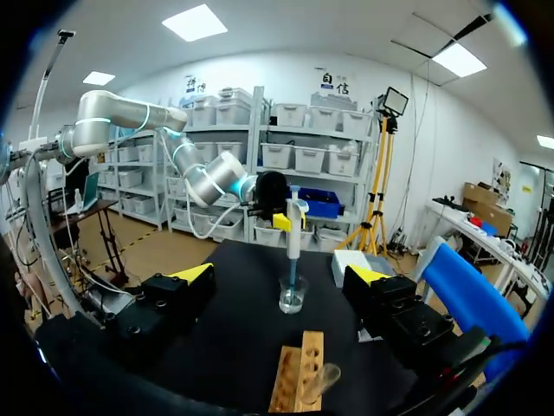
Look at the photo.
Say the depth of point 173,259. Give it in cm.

163.6 centimeters

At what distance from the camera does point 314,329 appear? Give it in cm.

34.2 centimeters

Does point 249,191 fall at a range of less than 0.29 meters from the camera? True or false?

false

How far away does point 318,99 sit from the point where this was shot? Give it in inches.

78.3 inches

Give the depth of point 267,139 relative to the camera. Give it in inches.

82.1 inches

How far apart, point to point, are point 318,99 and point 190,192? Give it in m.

2.104 meters

